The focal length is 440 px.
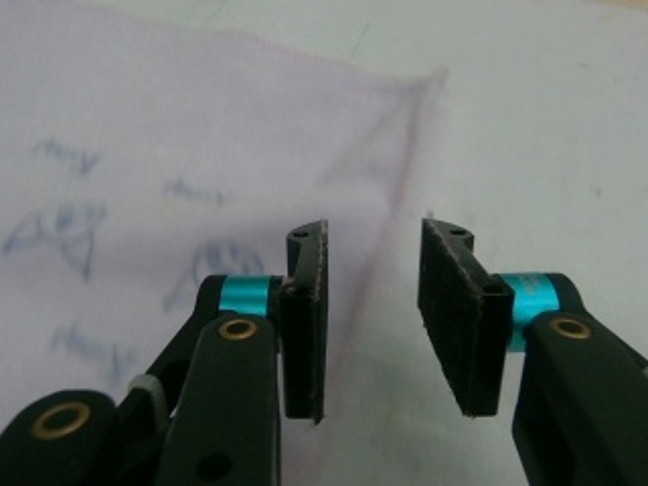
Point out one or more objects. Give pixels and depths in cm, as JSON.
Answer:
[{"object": "cloth", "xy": [134, 160], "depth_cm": 16.0}]

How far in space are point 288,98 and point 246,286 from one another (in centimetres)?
11.3

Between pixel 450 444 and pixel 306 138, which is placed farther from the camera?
pixel 306 138

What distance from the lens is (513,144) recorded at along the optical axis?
15.7 cm

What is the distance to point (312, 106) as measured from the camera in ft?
0.561

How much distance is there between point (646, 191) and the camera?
0.145 meters

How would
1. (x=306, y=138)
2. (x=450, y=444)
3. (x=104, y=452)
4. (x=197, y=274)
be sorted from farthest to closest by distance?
1. (x=306, y=138)
2. (x=197, y=274)
3. (x=450, y=444)
4. (x=104, y=452)

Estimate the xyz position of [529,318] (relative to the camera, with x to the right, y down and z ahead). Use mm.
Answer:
(35, 13, 74)

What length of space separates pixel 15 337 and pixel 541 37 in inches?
8.87

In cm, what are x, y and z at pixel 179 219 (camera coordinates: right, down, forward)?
(-4.8, -0.8, 14.6)

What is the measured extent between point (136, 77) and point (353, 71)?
9.1cm

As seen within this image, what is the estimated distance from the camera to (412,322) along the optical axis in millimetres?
125

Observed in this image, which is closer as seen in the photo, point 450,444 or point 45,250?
point 450,444

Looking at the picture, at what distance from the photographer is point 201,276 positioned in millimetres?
135

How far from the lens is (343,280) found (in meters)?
0.132

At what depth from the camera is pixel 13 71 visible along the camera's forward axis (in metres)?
0.190

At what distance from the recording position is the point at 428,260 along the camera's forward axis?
0.099 m

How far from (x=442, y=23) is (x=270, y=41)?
3.04 inches
